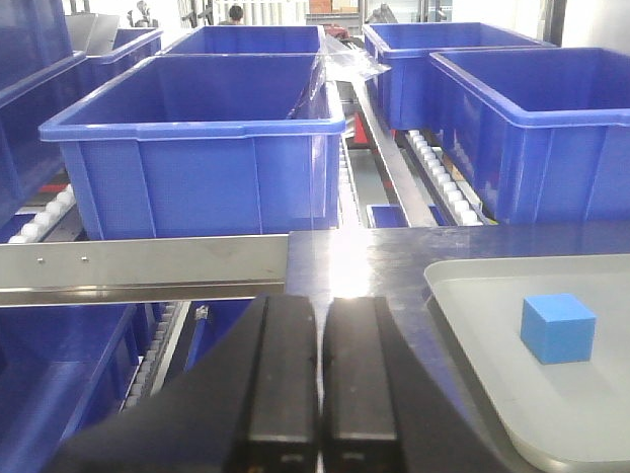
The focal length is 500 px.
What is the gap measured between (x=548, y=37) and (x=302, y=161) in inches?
39.05

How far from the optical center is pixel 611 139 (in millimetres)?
590

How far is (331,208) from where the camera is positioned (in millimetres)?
643

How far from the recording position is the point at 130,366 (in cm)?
115.2

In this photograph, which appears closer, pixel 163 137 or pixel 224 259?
pixel 163 137

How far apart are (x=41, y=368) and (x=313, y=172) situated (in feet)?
3.008

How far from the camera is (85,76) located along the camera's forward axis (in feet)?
3.117

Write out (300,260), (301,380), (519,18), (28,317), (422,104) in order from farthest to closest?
(519,18) → (28,317) → (422,104) → (300,260) → (301,380)

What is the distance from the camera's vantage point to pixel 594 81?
99.2cm

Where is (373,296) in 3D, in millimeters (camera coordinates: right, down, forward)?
(54, 55, 467)

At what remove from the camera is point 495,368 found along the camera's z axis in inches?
14.03

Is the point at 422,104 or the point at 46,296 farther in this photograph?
the point at 422,104

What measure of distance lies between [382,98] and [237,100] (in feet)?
1.067

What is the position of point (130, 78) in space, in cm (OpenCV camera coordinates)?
(-30.8, -26.4, 82.5)

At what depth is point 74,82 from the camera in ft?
2.977

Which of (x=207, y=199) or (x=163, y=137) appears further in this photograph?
(x=207, y=199)

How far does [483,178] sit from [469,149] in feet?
0.253

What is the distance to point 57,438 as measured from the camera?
3.271 ft

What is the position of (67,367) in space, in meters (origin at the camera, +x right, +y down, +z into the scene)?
(-0.574, 0.302, 1.178)

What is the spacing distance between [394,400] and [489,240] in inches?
20.90

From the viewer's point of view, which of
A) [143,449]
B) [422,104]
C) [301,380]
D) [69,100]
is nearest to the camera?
[143,449]

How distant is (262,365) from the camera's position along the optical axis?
9.1 centimetres

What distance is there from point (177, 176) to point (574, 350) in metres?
0.444
